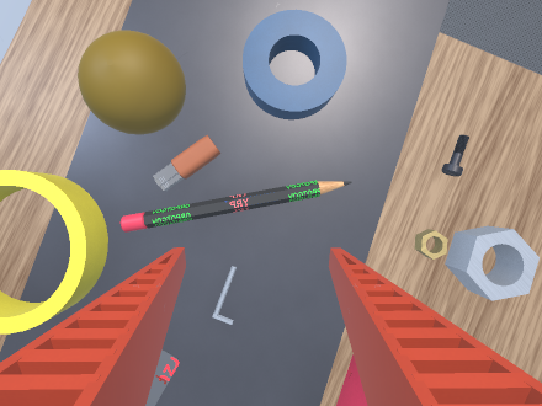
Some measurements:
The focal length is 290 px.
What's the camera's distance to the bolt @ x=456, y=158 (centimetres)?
19.0
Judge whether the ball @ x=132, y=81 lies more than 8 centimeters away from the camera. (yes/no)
Yes.
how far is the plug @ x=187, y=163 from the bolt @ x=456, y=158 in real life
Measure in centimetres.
17.2
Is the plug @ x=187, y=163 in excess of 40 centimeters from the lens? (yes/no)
No.
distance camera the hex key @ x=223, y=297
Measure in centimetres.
19.1
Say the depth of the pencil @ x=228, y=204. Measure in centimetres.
18.3
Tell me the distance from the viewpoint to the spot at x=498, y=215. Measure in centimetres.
20.0
